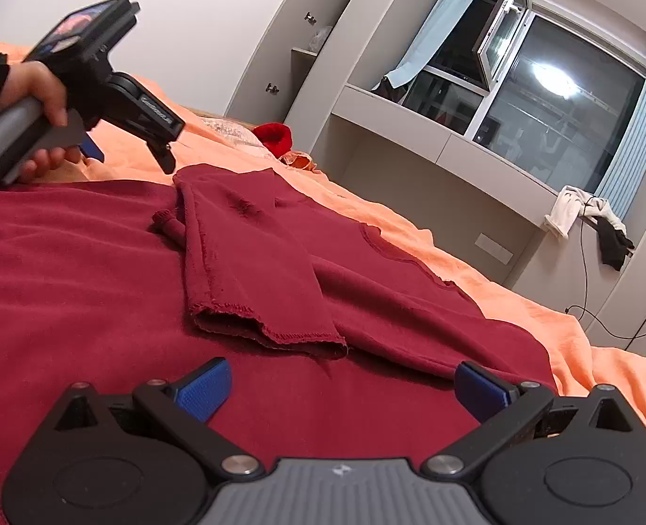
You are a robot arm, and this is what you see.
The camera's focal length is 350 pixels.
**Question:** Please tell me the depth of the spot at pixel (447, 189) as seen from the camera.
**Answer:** about 2.17 m

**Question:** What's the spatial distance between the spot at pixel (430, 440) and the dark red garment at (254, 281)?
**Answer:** about 0.15 m

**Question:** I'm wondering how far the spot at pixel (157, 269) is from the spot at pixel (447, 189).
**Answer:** about 2.23 m

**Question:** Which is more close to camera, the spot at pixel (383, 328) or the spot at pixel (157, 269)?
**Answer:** the spot at pixel (157, 269)

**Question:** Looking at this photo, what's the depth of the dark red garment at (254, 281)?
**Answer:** about 0.22 m

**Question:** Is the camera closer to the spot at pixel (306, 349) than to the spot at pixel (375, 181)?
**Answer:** yes

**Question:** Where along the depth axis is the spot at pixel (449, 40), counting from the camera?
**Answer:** about 2.14 m

